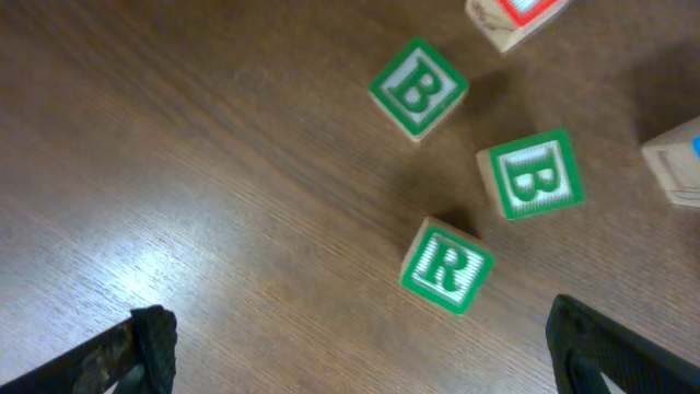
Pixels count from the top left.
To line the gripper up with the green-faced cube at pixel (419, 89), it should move 3 cm right and 5 cm up.
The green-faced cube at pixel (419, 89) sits 14 cm from the camera.
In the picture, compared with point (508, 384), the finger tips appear higher.
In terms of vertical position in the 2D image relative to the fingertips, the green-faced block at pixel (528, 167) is further up.
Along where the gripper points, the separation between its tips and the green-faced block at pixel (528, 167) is 6 cm.
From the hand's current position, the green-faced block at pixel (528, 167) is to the right.
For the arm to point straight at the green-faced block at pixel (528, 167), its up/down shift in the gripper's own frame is 2 cm up.
